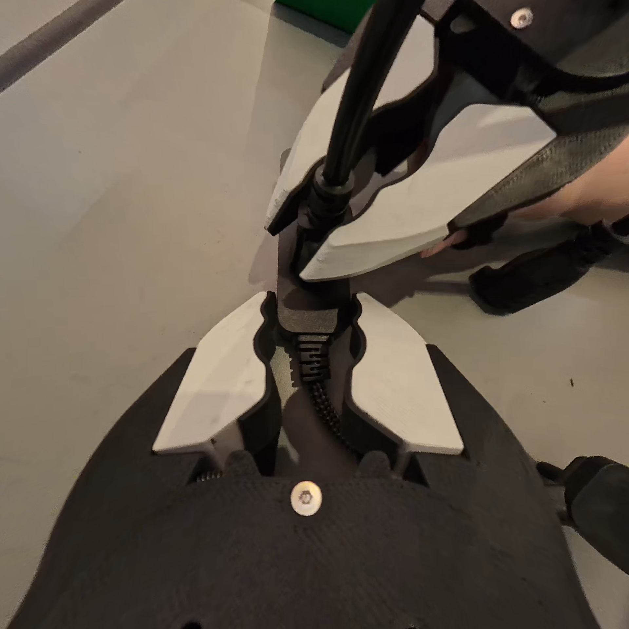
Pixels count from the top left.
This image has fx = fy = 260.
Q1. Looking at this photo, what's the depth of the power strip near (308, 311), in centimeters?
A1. 12.7 centimeters

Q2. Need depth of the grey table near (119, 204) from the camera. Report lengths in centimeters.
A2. 16.2 centimeters

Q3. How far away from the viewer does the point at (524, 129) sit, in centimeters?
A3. 8.4 centimeters

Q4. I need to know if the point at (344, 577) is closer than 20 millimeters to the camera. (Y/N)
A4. N

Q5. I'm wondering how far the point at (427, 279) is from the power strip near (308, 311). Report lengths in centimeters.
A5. 9.6 centimeters

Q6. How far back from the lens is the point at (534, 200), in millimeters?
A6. 86 millimeters

